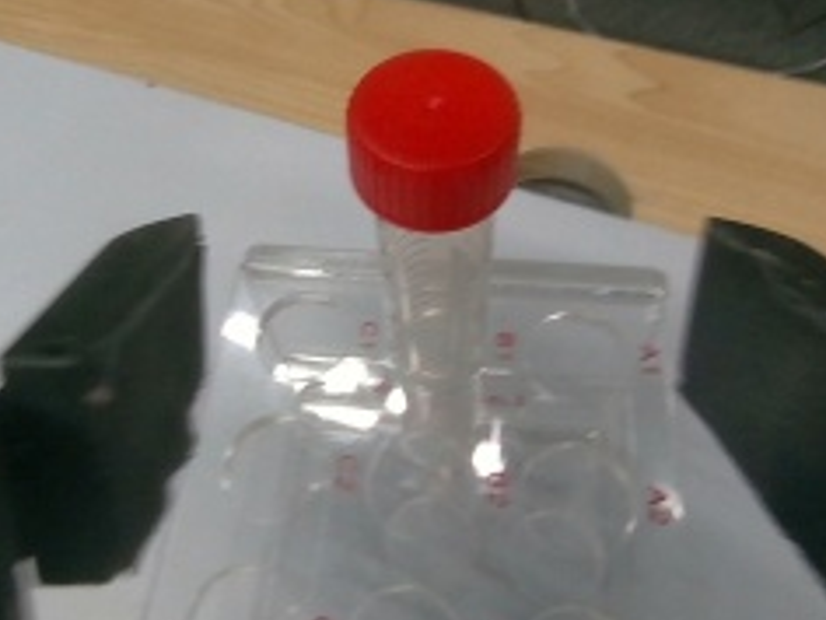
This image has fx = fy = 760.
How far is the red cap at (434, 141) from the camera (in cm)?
9.3
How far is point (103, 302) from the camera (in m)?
0.07
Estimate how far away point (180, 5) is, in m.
0.35
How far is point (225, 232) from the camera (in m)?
0.24
